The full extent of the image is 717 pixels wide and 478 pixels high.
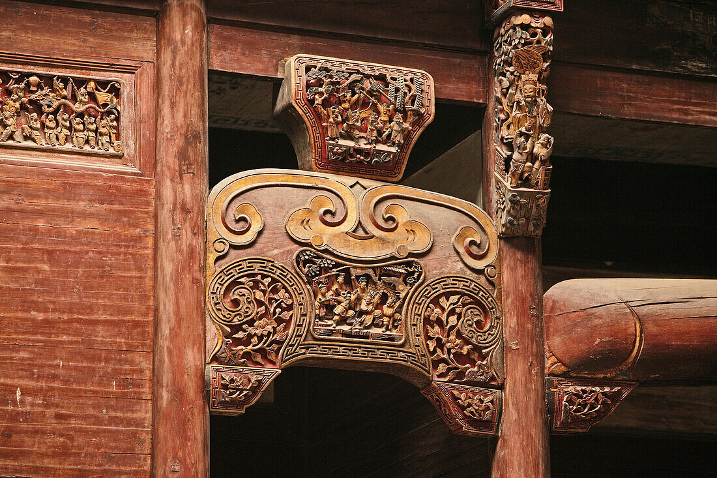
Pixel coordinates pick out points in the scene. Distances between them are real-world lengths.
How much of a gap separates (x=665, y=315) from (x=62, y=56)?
349 centimetres

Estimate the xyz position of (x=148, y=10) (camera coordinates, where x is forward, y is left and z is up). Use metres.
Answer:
(11.57, 1.07, 1.17)

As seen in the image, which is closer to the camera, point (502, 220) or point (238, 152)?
point (502, 220)

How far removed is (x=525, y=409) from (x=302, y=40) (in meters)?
2.29

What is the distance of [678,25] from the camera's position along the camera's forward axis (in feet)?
44.7

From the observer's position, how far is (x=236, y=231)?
36.7 feet

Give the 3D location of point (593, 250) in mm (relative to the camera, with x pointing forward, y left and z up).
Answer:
(16594, -1726, -81)

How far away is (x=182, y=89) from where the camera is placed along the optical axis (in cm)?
1131

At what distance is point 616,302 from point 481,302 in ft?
2.36

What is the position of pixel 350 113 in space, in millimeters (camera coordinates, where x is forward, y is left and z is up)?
(11773, 42, 652)

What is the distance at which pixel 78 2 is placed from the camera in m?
11.3

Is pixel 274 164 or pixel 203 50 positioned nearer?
pixel 203 50

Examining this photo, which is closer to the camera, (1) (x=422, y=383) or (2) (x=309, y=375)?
(1) (x=422, y=383)

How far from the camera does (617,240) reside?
55.0 feet

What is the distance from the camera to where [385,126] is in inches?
470

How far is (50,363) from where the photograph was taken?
10.5 m

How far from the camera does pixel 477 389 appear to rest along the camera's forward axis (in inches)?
463

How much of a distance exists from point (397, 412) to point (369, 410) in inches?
22.9

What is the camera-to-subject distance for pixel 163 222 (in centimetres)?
1101

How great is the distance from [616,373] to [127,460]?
9.70 ft

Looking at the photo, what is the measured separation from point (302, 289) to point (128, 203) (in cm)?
97
